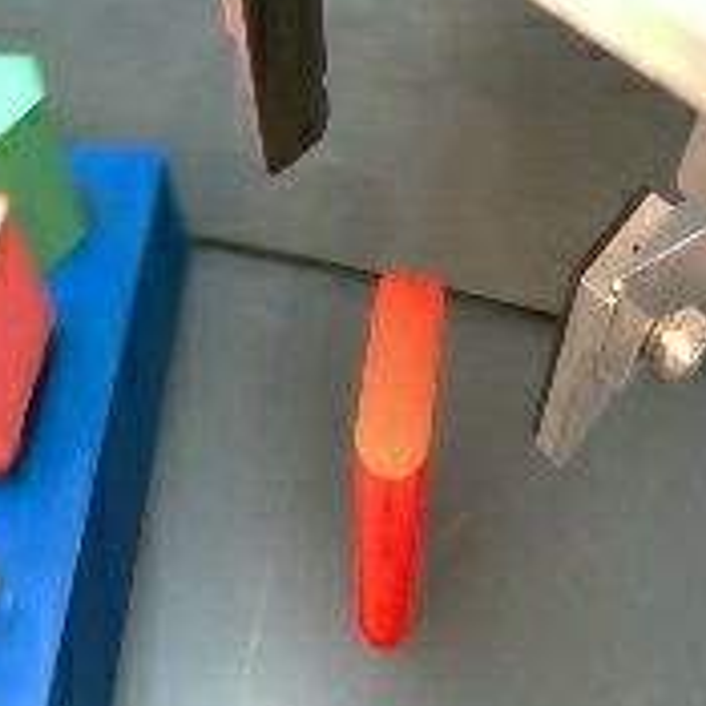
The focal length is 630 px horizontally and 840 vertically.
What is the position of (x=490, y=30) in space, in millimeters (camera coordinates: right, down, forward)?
(64, -112, 292)

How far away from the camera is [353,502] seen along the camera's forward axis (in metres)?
0.268

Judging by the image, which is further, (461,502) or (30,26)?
(30,26)

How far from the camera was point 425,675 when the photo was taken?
0.234m

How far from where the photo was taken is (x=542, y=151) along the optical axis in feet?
0.969

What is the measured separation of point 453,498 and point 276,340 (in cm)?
10.4

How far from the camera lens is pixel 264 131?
15.1cm

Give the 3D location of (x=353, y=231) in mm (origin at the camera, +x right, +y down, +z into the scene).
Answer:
(0, -45, 317)

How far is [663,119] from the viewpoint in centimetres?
28.4

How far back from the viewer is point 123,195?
283 mm

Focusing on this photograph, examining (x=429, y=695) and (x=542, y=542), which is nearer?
(x=429, y=695)

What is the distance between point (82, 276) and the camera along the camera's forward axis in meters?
0.261

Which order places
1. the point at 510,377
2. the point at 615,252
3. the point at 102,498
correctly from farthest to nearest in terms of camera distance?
the point at 510,377, the point at 102,498, the point at 615,252

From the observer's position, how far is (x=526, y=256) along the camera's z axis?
30.4 cm

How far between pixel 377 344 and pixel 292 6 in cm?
7.1

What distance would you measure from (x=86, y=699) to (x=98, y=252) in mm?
133

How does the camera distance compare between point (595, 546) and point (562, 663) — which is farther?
point (595, 546)

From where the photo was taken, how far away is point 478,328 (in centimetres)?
31.1

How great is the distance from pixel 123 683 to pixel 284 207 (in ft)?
0.586

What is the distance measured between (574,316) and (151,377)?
0.207m

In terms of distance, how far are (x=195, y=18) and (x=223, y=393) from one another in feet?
0.459

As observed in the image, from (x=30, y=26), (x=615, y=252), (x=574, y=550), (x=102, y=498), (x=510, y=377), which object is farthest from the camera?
(x=30, y=26)

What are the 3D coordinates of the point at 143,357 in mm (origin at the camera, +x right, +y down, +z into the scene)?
(-88, 1, 269)
